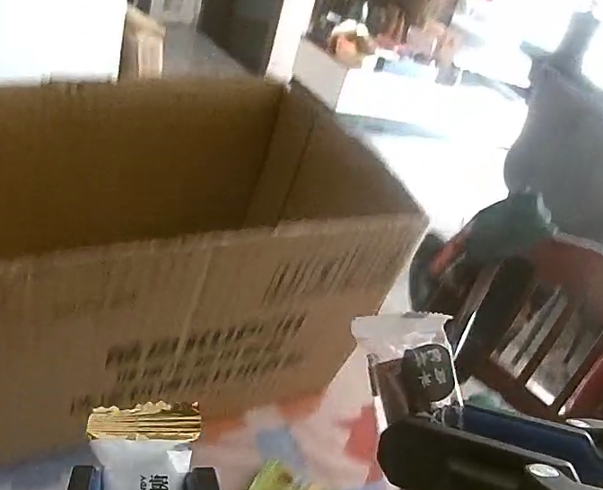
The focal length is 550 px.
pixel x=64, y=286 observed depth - 7.0 in.
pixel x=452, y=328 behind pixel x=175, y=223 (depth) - 6.1 in.
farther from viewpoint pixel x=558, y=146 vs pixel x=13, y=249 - Pixel x=558, y=146.
